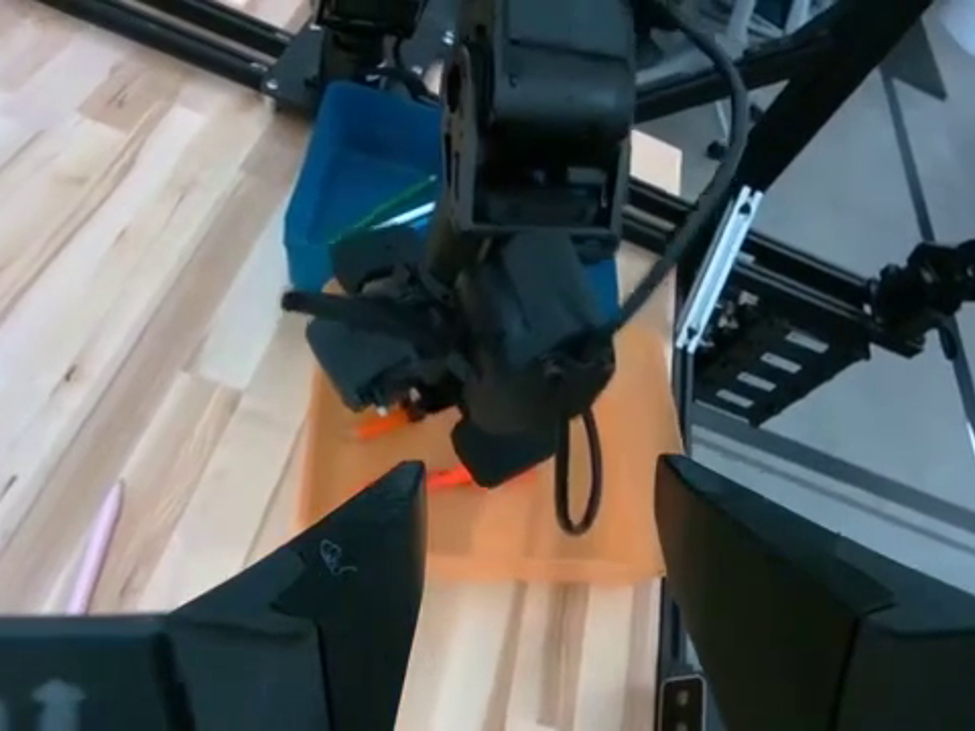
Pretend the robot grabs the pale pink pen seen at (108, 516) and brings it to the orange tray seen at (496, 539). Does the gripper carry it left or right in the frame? right
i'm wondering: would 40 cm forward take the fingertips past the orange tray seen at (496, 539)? yes
